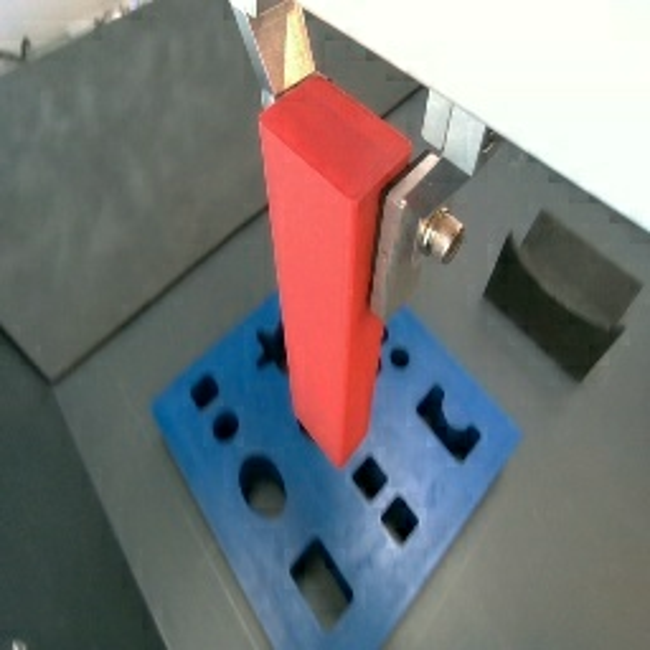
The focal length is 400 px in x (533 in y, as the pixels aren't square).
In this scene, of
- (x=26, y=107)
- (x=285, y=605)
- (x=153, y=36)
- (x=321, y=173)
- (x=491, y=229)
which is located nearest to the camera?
(x=321, y=173)

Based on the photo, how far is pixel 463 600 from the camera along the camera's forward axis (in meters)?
0.325

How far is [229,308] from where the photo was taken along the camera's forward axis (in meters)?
0.453

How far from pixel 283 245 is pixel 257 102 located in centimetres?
39.5

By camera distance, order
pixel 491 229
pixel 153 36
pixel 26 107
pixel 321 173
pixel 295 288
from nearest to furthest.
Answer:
pixel 321 173 < pixel 295 288 < pixel 26 107 < pixel 153 36 < pixel 491 229

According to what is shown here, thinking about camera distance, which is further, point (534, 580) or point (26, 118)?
point (26, 118)

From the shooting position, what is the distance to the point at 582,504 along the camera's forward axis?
14.06 inches

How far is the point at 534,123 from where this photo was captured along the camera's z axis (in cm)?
6.9

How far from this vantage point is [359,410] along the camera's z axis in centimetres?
20.5

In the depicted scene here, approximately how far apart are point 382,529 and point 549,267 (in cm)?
32.4

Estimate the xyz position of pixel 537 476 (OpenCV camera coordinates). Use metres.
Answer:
(0.205, 0.104, 0.368)

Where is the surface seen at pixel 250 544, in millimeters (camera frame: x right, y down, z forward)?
(-50, 122, 297)

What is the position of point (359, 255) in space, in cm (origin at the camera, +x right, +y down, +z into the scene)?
(1.3, -1.7, 12.4)

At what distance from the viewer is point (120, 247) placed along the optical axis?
43.0 centimetres

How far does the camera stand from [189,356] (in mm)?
425

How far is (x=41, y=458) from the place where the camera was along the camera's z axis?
0.329 metres

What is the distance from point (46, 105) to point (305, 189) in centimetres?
39.0

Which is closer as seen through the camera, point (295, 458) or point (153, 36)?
point (295, 458)

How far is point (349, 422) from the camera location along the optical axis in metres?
0.202

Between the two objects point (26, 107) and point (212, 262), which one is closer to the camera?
point (26, 107)

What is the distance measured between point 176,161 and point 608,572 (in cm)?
51.7

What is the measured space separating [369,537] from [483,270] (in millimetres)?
292

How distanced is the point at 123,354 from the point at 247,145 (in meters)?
0.237
